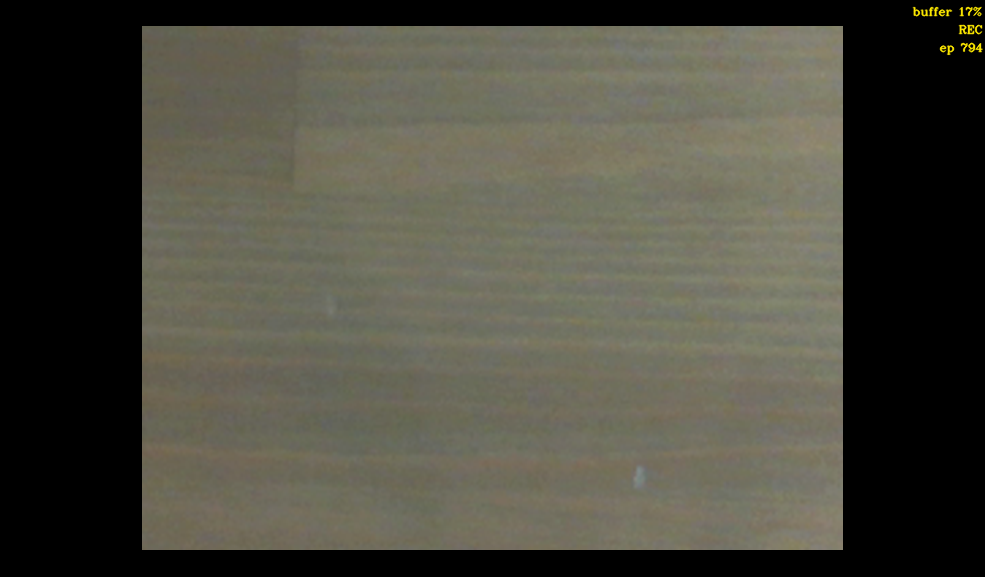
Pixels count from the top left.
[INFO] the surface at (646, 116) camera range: 0.256m
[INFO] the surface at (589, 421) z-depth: 0.245m
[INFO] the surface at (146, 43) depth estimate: 0.256m
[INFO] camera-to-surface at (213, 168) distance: 0.250m
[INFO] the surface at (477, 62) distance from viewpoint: 0.257m
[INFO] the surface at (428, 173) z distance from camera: 0.252m
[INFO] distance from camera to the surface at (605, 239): 0.251m
